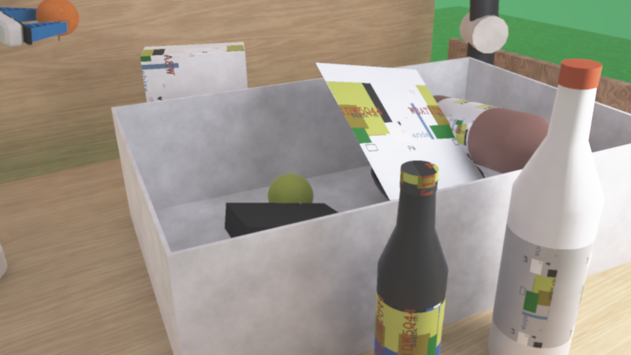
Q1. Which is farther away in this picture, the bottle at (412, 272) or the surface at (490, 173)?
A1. When the bottle at (412, 272) and the surface at (490, 173) are compared by camera distance, the farther is the surface at (490, 173).

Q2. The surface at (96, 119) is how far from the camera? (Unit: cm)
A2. The surface at (96, 119) appears at a camera distance of 109.5 centimeters.

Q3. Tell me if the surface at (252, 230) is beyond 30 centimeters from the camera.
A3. yes

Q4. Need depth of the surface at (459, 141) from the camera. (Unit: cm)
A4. The range from the camera to the surface at (459, 141) is 83.2 centimeters.

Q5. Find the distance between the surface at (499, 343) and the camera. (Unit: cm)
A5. Looking through the camera, the surface at (499, 343) is about 56.5 centimeters away.

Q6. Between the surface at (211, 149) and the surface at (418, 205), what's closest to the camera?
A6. Comparing the surface at (211, 149) with the surface at (418, 205), the nearer to the camera is the surface at (418, 205).

